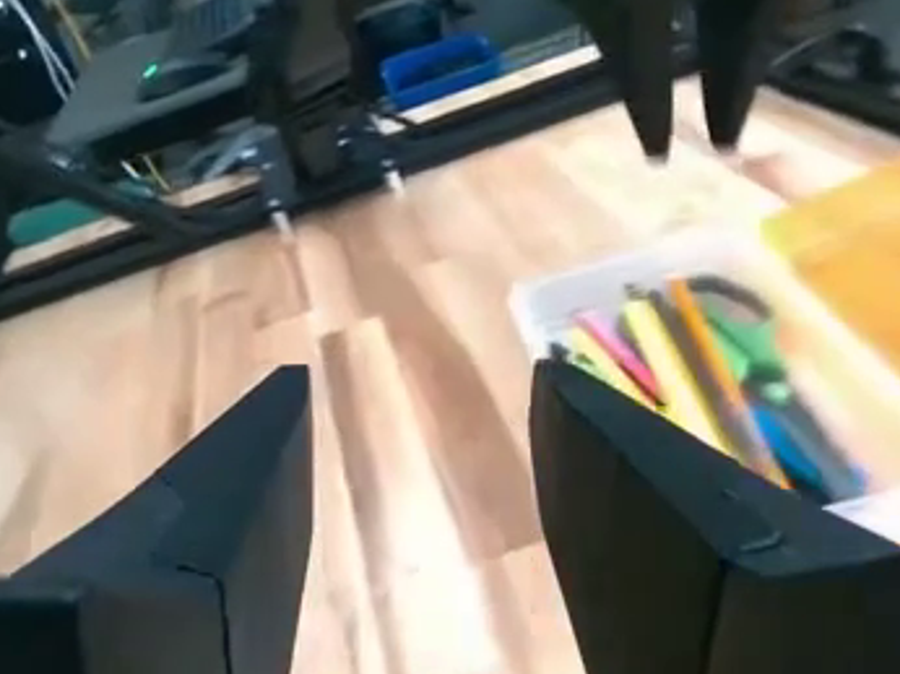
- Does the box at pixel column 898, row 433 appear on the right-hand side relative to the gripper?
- yes
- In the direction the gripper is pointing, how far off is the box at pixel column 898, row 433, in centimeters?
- 19 cm
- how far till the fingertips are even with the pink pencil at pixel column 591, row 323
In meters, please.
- 0.31 m
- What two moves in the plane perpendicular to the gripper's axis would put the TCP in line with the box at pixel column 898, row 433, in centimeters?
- right 21 cm; down 13 cm
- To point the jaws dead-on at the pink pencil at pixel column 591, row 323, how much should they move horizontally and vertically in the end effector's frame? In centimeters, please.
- right 12 cm; down 14 cm
